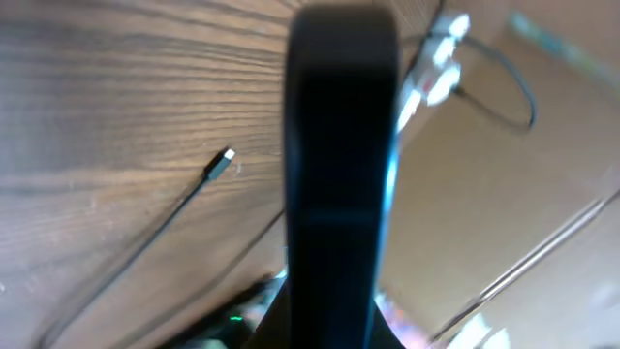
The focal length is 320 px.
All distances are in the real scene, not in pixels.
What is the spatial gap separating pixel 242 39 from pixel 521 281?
96.8cm

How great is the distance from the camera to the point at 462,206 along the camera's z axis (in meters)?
0.885

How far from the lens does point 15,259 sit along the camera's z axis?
17.3 cm

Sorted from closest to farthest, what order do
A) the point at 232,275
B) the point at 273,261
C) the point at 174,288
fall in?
1. the point at 174,288
2. the point at 232,275
3. the point at 273,261

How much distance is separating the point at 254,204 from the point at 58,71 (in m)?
0.254

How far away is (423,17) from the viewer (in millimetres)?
365

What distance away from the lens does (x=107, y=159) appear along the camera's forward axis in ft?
0.569

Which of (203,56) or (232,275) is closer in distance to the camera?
(203,56)

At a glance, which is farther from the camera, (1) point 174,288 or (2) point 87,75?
(1) point 174,288

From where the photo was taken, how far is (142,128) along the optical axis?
0.177 meters

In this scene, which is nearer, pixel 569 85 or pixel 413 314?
pixel 569 85

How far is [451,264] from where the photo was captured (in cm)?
91.9

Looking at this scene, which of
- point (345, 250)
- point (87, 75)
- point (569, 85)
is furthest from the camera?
point (569, 85)

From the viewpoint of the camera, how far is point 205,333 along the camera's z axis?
21.60 inches

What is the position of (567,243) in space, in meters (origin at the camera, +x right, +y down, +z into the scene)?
(0.645, 0.173, 0.785)

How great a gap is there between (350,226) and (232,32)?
16.4 cm

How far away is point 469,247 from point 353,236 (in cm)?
97.1

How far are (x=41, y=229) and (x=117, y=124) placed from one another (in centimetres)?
7.4

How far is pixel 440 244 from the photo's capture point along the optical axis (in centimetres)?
92.6

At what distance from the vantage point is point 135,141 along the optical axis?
0.586ft

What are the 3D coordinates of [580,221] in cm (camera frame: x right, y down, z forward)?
(66.4, 11.4, 76.6)

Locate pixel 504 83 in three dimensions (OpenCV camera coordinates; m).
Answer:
(0.497, -0.234, 0.803)

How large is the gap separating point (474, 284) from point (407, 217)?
0.859 ft
